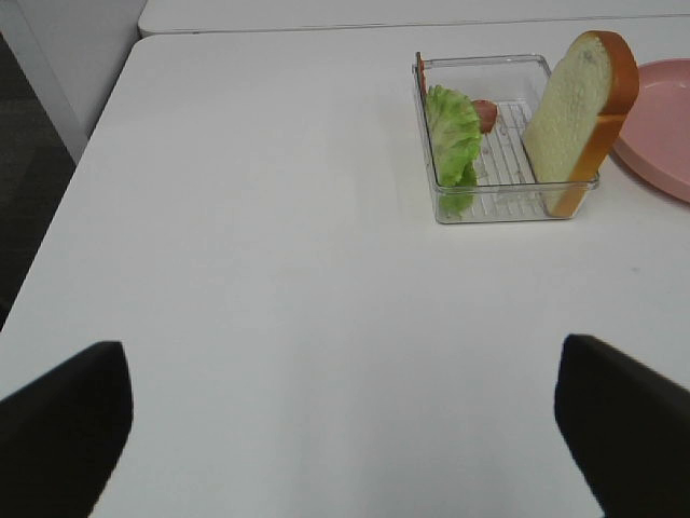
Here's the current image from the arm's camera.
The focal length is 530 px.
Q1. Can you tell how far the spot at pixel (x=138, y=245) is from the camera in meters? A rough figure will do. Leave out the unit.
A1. 0.47

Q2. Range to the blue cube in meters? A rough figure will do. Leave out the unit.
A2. no blue cube visible

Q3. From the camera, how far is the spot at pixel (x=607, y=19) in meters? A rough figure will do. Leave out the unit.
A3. 0.68

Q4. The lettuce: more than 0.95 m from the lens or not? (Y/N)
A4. N

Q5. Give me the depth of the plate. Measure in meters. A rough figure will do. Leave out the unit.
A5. 0.54

